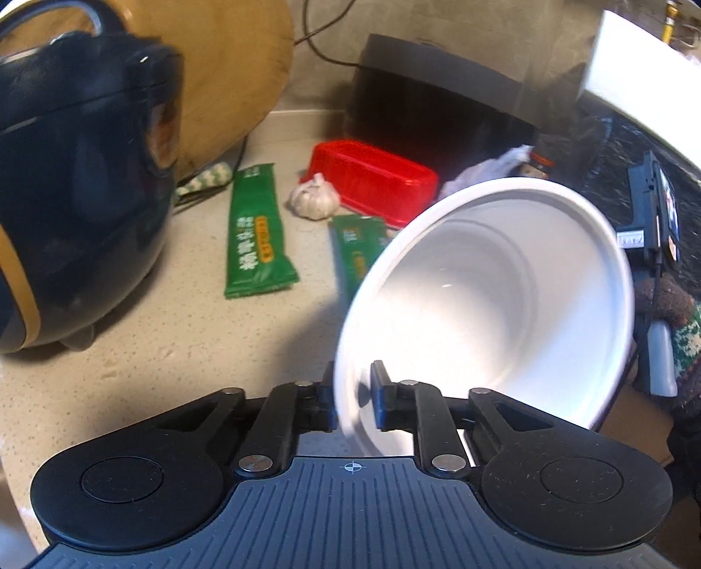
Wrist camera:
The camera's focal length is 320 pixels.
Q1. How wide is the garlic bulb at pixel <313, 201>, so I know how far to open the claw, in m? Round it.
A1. 0.05 m

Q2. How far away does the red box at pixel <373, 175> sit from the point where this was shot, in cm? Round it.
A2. 36 cm

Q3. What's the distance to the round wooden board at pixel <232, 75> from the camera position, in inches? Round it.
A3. 12 in

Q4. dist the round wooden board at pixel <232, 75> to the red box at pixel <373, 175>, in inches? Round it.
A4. 8 in

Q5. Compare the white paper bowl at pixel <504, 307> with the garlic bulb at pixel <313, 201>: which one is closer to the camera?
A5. The white paper bowl

